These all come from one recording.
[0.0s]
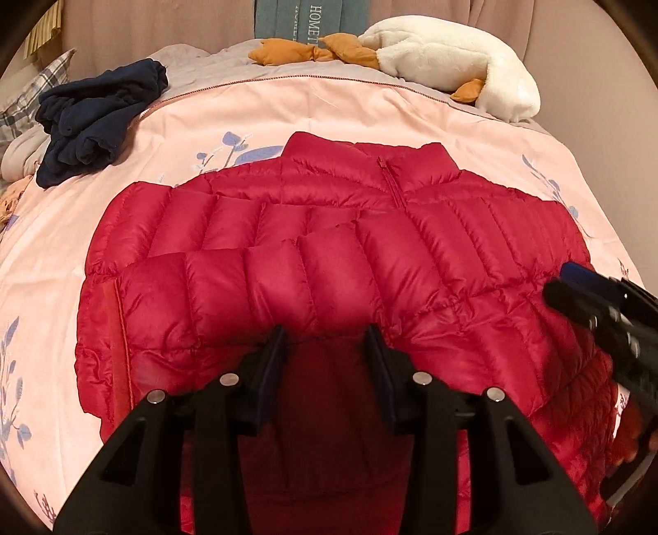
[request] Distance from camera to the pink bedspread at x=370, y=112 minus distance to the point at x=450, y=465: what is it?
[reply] ~29.9 centimeters
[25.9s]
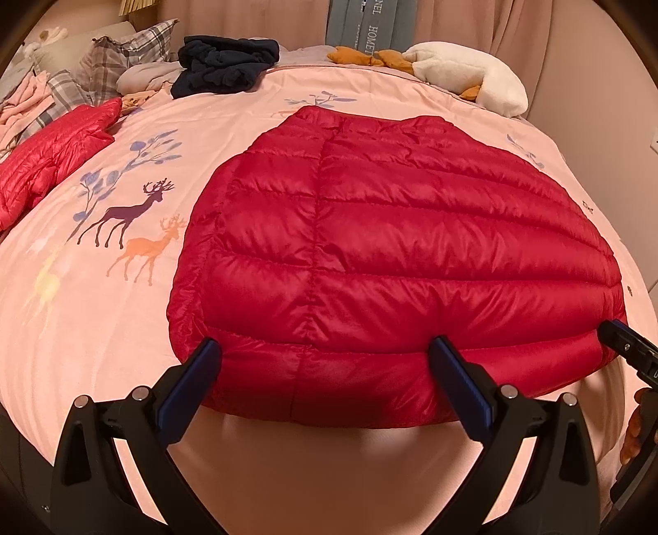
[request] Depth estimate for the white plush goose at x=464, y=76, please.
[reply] ~56.9 centimeters
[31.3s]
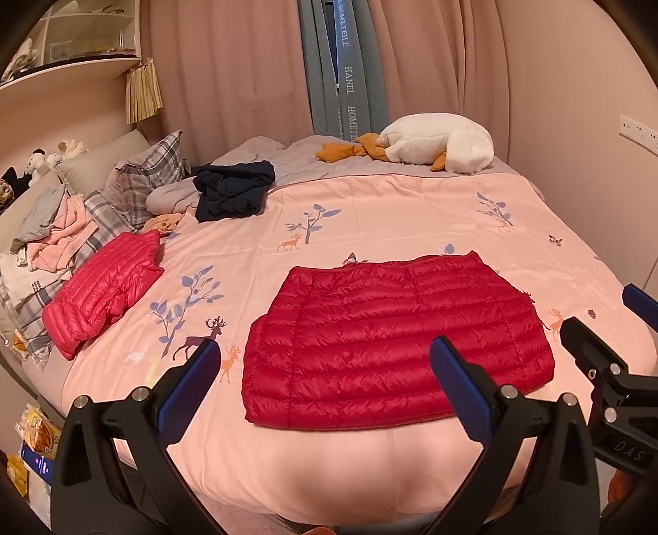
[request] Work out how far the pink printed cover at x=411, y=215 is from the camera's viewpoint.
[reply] ~70.0 centimeters
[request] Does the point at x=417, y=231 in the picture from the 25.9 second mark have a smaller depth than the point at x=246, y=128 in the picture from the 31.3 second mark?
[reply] yes
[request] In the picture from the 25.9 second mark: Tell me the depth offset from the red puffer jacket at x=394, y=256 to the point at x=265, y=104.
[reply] ~33.4 centimeters
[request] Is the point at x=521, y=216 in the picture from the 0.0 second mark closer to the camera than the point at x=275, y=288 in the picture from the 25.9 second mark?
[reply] no
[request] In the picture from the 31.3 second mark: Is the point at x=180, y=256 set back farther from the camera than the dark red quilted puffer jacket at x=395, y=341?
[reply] yes
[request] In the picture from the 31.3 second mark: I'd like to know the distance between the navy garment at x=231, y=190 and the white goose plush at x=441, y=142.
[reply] ~78.2 centimeters
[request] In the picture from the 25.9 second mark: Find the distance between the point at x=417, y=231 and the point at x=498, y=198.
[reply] ~6.8 centimeters
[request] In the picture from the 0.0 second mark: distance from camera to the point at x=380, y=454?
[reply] ~8.1 centimeters
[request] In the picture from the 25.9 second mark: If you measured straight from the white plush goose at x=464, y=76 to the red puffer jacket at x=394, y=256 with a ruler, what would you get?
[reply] ~89.7 centimeters
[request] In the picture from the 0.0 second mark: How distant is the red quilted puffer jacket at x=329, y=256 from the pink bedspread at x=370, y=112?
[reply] ~31.8 centimeters
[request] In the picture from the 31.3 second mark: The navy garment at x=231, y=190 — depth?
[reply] ~79.6 centimeters
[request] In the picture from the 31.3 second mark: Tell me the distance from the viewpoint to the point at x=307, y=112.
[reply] ~129.5 centimeters
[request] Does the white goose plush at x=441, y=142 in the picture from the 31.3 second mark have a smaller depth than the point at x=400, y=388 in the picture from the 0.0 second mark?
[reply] no
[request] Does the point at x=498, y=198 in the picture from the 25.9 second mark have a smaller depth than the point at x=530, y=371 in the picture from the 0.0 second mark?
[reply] no
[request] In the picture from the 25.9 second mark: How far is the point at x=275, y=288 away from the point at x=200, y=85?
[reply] ~70.7 centimeters
